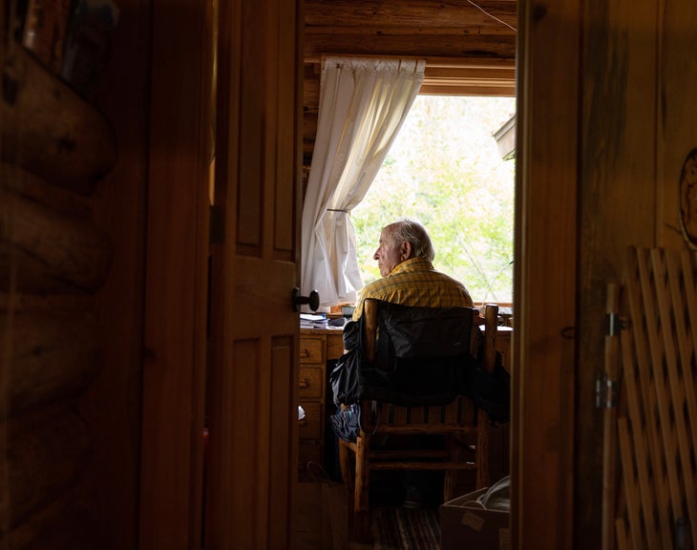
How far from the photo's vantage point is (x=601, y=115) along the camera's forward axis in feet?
5.16

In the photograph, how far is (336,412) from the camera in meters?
3.28

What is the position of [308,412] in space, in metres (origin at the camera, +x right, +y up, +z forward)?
(-0.20, -0.68, 3.39)

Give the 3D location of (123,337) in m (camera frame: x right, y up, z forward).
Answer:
(-0.46, -0.13, 1.40)

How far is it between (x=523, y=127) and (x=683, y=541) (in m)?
0.98

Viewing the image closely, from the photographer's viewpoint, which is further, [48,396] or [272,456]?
[272,456]

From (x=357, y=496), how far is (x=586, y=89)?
5.93ft

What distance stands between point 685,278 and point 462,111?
380 centimetres

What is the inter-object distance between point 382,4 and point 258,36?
256 cm

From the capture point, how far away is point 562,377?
157 centimetres

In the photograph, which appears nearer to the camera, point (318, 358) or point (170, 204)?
point (170, 204)

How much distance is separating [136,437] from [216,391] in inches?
7.2

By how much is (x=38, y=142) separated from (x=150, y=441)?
2.06 feet

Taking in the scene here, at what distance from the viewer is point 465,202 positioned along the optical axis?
5195mm

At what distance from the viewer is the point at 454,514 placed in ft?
6.86

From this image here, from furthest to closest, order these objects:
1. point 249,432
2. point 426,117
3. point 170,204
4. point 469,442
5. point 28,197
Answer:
1. point 426,117
2. point 469,442
3. point 249,432
4. point 170,204
5. point 28,197

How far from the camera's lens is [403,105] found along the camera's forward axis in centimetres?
411

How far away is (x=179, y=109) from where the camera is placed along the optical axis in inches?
55.2

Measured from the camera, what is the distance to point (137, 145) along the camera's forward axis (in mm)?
1411

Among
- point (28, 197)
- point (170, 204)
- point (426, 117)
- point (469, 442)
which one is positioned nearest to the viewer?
point (28, 197)

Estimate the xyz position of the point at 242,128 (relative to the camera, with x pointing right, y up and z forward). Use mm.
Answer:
(-243, 338, 1576)

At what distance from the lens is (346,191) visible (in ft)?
13.4

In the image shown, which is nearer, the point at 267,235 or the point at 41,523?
the point at 41,523
